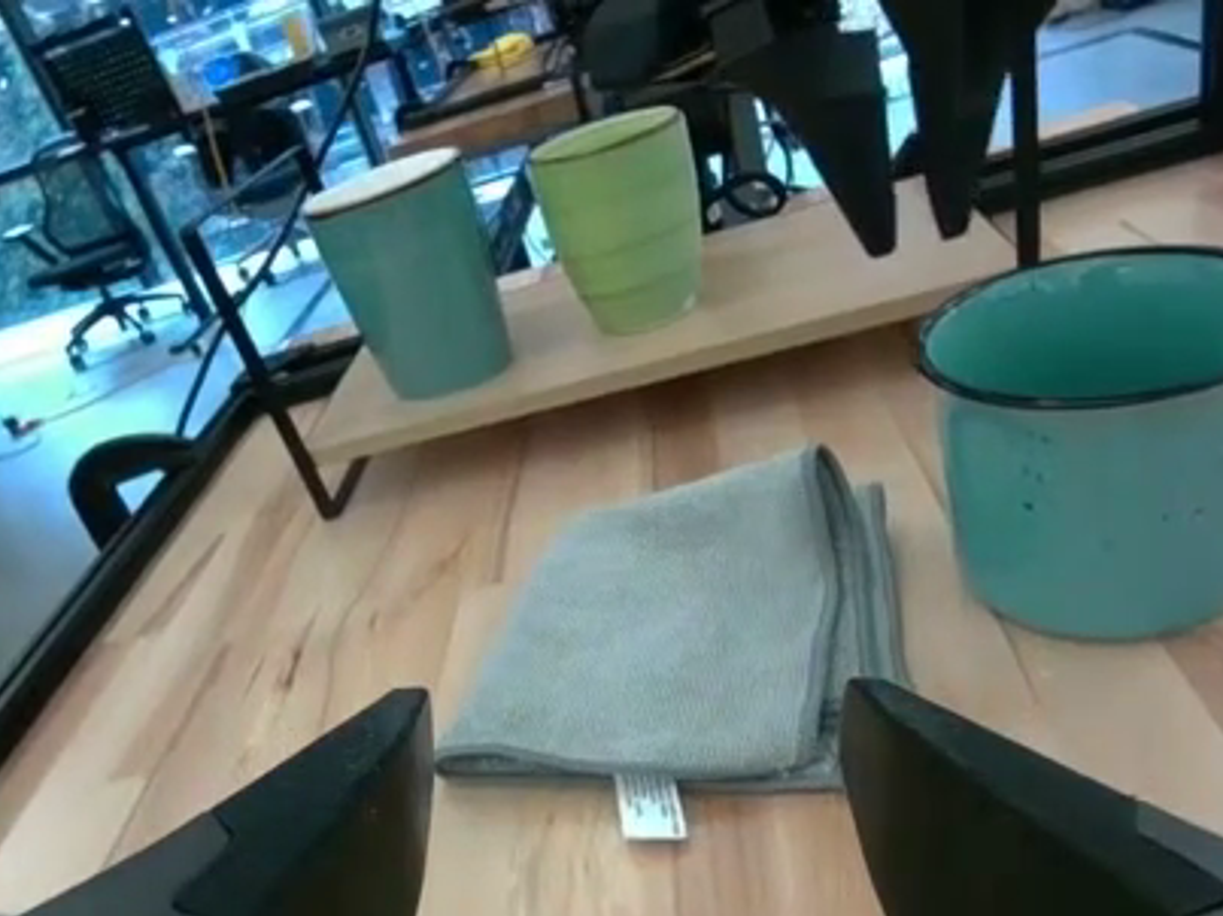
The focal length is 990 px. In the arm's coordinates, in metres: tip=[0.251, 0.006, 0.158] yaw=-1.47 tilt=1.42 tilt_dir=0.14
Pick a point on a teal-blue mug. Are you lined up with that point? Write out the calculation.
Teal-blue mug: pixel (1133, 365)
Going straight down, the gripper lands: below the image
Gap right in the image ≈ 0.180 m
Gap up in the image ≈ 0.248 m
Image right, in the arm's axes = (cos(yaw), sin(yaw)) = (cos(-1.47), sin(-1.47)) = (0.101, -0.995)
Image up, in the arm's axes = (-sin(yaw), cos(yaw)) = (0.995, 0.101)
Move = gap right · image right + gap up · image up = 0.180 · (0.101, -0.995) + 0.248 · (0.995, 0.101) = (0.265, -0.154) m
Target = tip + move = (0.251, 0.006) + (0.265, -0.154) = (0.516, -0.148) m
Distance to move = √(0.265² + (-0.154)²) = 0.306 m
Lined up (within 0.02 m)? 0.306 ≥ 0.02, so no
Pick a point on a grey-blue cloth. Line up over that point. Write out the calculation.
Grey-blue cloth: pixel (702, 611)
Going straight down, the gripper lands: below the image
Gap right in the image ≈ 0.012 m
Gap up in the image ≈ 0.236 m
Image right, in the arm's axes = (cos(yaw), sin(yaw)) = (cos(-1.47), sin(-1.47)) = (0.101, -0.995)
Image up, in the arm's axes = (-sin(yaw), cos(yaw)) = (0.995, 0.101)
Move = gap right · image right + gap up · image up = 0.012 · (0.101, -0.995) + 0.236 · (0.995, 0.101) = (0.236, 0.012) m
Target = tip + move = (0.251, 0.006) + (0.236, 0.012) = (0.487, 0.018) m
Distance to move = √(0.236² + 0.012²) = 0.236 m
Lined up to begin with (within 0.02 m)? 0.236 ≥ 0.02, so no
